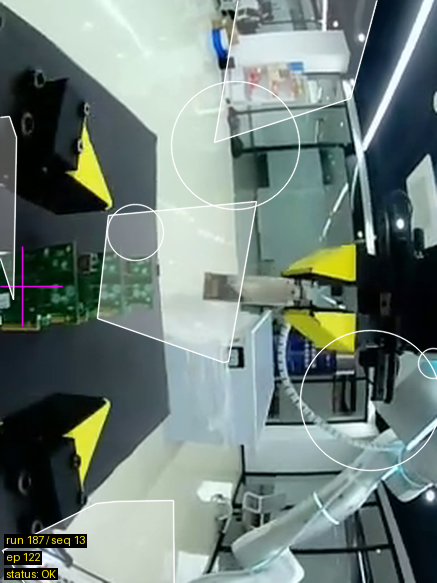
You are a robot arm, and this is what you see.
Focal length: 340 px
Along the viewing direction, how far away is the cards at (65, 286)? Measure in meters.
0.25 m.
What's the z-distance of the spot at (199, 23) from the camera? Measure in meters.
3.93 m.
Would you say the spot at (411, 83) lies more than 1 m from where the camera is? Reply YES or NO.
YES.
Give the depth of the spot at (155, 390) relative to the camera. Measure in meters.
0.74 m.
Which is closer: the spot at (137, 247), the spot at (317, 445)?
The spot at (137, 247).
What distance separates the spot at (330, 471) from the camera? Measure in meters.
4.95 m.
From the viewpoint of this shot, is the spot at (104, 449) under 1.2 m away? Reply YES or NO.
YES.
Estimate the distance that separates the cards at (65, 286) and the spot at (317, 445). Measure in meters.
5.58 m.
